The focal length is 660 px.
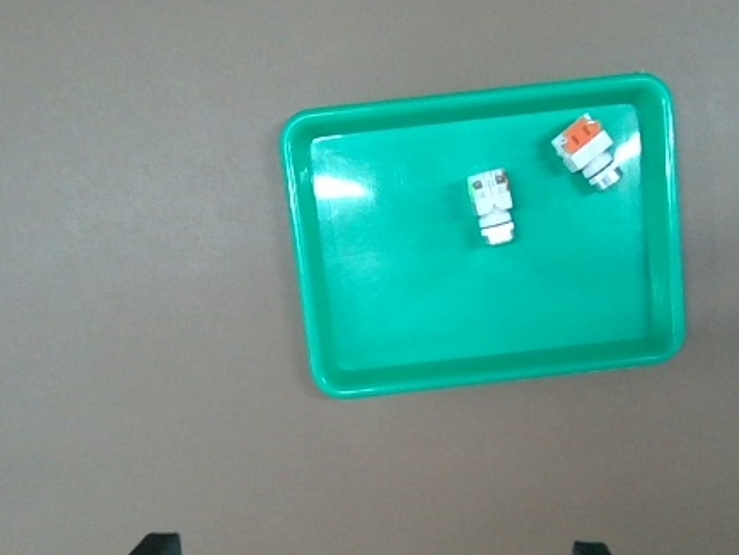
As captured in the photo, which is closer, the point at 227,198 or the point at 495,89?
the point at 495,89

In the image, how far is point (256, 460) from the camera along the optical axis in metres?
0.627

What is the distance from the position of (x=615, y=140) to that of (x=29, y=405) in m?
0.591

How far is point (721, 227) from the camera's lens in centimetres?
58.9

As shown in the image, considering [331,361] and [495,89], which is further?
[331,361]

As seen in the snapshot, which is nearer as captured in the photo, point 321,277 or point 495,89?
point 495,89

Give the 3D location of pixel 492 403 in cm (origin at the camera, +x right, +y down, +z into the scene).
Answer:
(11.6, 11.9, 61.2)

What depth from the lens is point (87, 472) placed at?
63.5 centimetres

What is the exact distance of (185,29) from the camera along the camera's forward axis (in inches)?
23.60

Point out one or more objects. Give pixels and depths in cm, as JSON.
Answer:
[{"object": "green tray", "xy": [330, 368], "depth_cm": 60.4}]

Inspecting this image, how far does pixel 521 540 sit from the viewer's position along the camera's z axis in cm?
62.1

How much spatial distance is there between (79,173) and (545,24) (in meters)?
0.431

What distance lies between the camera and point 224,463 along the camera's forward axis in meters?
0.628

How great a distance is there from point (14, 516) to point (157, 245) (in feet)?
0.987

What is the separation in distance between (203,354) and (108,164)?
7.38 inches

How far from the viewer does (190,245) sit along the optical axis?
2.013ft

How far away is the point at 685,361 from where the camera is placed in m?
0.600

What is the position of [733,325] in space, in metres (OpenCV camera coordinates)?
(0.342, 0.044, 0.595)
